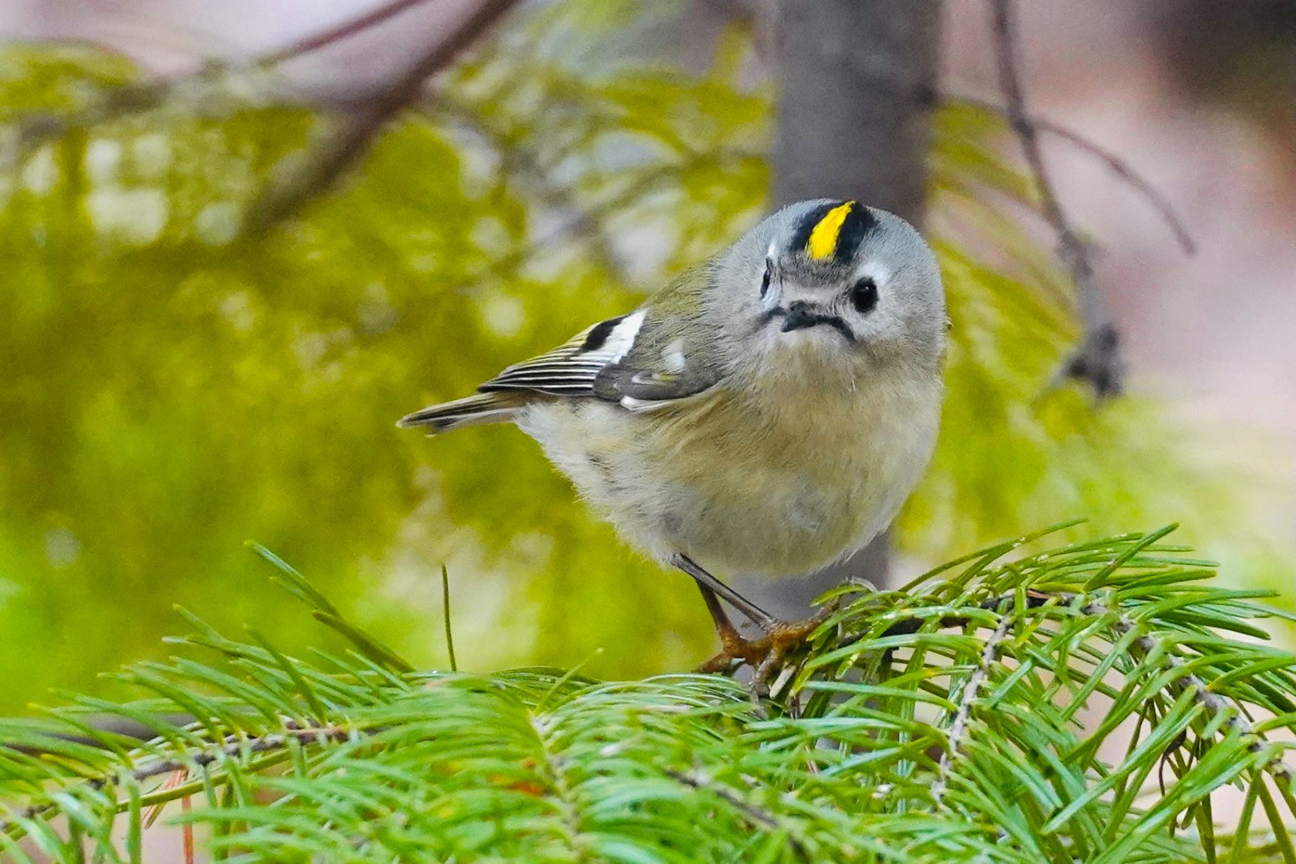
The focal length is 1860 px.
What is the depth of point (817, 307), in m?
0.222
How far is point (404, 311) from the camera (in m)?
0.281
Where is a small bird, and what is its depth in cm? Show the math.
Position in the image: (749, 406)
Endpoints: (582, 495), (943, 300)
Apparent size = sqrt((943 - 582)^2 + (495 - 300)^2) = 410 px
True size ≈ 5.1 cm
Depth = focal length * true size / apparent size = 1860 * 5.1 / 410 = 23.1 cm
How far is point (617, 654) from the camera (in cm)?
27.6
